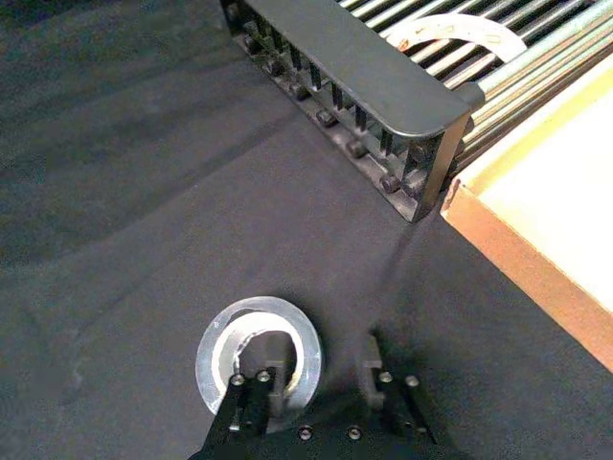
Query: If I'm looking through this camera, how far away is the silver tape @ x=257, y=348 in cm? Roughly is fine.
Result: ~20 cm
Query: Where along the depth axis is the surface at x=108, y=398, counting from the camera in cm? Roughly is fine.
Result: ~20 cm
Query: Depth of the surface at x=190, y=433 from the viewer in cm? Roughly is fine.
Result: ~18 cm
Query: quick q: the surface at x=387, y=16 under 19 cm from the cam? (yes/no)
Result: no
